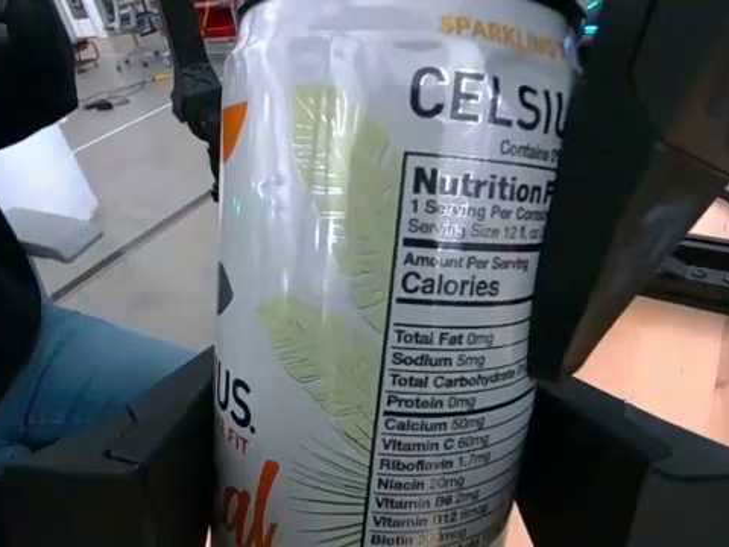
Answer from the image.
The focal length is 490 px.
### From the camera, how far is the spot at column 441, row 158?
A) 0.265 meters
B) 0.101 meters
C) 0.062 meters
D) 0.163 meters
C) 0.062 meters

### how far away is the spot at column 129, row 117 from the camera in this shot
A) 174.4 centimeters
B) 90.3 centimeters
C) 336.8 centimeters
C) 336.8 centimeters

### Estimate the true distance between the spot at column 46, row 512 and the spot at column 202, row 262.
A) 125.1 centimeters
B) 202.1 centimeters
B) 202.1 centimeters

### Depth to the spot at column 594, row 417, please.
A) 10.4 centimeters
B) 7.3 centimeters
B) 7.3 centimeters

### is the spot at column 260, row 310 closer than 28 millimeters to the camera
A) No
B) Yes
A) No

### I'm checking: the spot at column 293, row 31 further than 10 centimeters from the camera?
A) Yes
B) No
B) No

